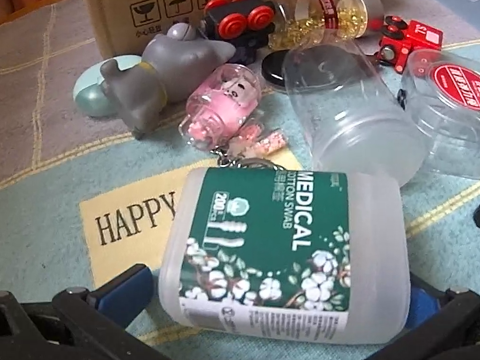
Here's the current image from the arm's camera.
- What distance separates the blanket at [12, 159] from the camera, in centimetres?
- About 19.1 centimetres from the camera.
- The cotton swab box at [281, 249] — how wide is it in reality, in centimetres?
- Close to 8.2 centimetres.
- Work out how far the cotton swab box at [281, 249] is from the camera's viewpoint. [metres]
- Roughly 0.113 metres from the viewpoint.
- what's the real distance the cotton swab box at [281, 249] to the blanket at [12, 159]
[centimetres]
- Estimated: 19.6 centimetres.
